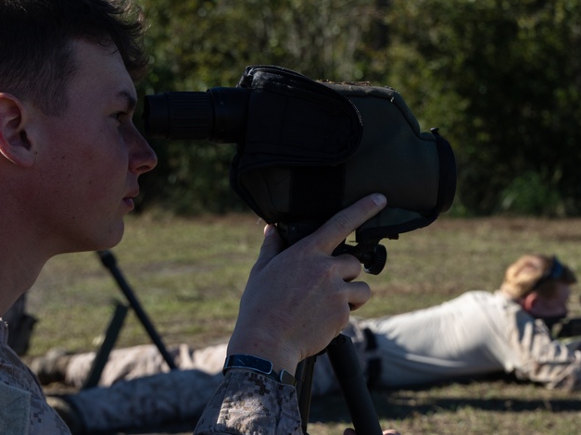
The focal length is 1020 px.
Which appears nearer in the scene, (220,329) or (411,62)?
(220,329)

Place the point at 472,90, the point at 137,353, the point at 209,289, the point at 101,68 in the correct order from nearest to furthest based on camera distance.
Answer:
the point at 101,68 < the point at 137,353 < the point at 209,289 < the point at 472,90

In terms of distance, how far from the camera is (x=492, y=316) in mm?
5663

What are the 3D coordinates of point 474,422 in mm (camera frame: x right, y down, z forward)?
(874, 973, 4806)

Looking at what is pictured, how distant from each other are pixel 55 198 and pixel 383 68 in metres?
15.7

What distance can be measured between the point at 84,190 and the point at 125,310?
3959 mm

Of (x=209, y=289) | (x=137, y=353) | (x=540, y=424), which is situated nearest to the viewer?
(x=540, y=424)

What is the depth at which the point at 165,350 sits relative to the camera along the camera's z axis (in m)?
5.03

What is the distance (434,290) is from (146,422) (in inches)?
172

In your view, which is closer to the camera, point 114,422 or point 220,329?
point 114,422

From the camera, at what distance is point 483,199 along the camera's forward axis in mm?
15809

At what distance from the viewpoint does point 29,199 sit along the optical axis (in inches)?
57.5

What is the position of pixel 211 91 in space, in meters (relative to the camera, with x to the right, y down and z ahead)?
(-0.12, -0.20, 1.63)

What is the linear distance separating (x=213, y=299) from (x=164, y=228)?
5.99 meters

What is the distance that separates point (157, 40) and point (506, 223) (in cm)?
648

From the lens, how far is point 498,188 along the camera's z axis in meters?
15.9

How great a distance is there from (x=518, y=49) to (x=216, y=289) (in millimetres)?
8157

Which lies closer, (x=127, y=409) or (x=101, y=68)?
(x=101, y=68)

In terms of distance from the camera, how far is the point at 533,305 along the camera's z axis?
575 cm

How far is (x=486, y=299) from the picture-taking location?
227 inches

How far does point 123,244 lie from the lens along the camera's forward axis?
1296 cm

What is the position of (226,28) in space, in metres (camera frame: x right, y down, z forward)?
(-1.04, -3.09, 16.78)

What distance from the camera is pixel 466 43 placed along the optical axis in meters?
15.6
